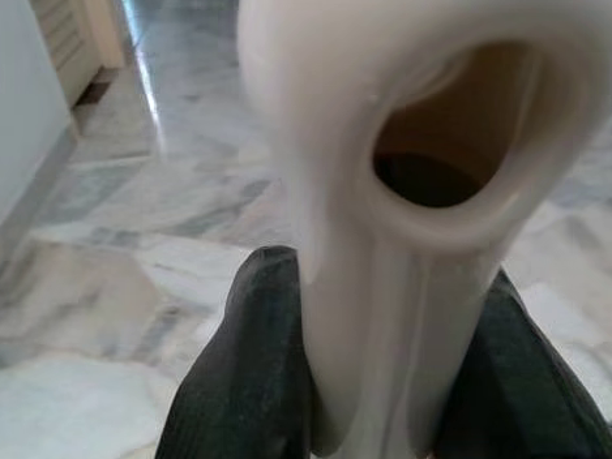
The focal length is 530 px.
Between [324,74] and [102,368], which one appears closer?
[324,74]

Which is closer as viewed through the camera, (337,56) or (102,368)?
(337,56)

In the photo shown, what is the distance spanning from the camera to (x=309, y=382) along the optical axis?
6.7cm

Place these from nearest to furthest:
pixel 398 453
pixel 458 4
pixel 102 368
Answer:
pixel 458 4, pixel 398 453, pixel 102 368

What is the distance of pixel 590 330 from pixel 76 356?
3.259ft

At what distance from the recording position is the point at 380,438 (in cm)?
7.1

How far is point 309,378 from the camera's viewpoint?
0.222 feet

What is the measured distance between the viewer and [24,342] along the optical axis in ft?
3.52

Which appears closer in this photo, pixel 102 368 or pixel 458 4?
pixel 458 4

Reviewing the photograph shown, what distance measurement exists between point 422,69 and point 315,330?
3.2 cm

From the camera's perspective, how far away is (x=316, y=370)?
67 mm

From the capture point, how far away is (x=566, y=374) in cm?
8.0

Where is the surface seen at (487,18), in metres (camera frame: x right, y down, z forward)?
(0.017, -0.019, 0.048)

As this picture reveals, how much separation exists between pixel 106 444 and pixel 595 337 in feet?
2.97

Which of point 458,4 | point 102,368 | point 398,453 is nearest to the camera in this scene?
point 458,4

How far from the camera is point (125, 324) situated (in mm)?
1098

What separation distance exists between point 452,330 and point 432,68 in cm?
2.8

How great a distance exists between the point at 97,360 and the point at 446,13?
109.2 cm

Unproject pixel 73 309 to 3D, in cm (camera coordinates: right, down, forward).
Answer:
(-48.9, 16.9, 114.0)

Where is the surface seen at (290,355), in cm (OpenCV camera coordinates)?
(-0.2, 1.6, 6.7)

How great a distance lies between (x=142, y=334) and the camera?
1.07m

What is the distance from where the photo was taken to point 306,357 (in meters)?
0.07

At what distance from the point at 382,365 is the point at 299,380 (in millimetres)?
11
